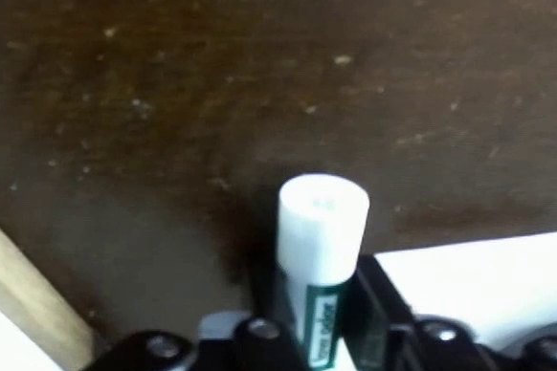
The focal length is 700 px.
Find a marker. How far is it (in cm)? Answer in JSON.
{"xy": [322, 201], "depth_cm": 15.1}
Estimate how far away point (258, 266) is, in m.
0.161
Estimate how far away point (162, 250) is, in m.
0.170
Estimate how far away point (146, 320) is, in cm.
18.1
